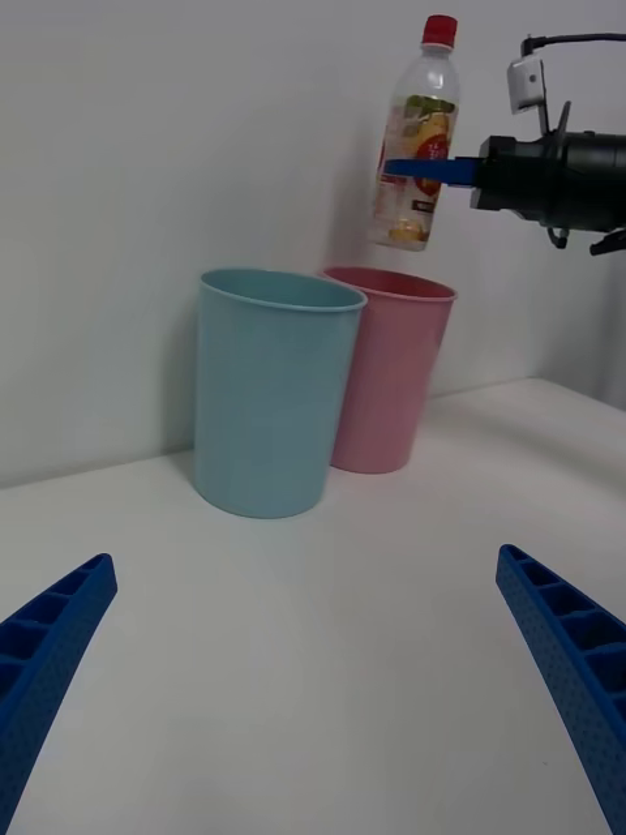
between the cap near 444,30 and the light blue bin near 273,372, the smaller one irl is the cap.
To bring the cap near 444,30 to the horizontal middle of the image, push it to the left.
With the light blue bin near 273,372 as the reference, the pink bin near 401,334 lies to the right in the picture.
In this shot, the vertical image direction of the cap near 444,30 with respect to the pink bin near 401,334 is up.
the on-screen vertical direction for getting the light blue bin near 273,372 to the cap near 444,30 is up
